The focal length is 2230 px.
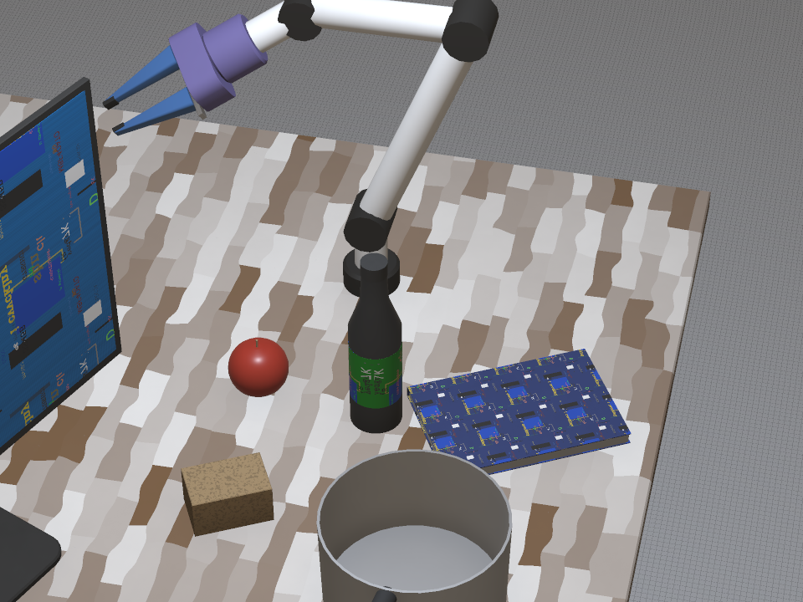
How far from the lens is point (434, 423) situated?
2520mm

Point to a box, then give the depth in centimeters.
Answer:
(227, 494), 239.0 centimeters

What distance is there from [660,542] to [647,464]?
3.048ft

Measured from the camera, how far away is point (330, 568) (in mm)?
2247

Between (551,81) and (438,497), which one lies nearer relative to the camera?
(438,497)

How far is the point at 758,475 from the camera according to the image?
349.9 cm

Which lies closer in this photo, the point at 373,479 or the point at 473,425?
the point at 373,479

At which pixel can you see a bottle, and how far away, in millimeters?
[375,352], 2446 millimeters

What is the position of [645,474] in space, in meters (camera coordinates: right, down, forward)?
(0.272, 0.193, 2.479)

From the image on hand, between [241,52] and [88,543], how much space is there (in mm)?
600

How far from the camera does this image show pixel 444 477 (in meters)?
2.362

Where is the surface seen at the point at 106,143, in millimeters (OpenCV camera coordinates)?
(-389, -208, 2939)

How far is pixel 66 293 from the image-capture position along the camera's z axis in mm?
2342

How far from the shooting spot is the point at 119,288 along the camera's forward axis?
272.0 cm

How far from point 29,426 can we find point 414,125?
550 mm

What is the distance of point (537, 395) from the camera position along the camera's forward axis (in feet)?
8.379

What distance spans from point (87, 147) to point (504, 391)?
0.585 metres

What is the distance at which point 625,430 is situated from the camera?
98.83 inches

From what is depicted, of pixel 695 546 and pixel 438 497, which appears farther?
pixel 695 546
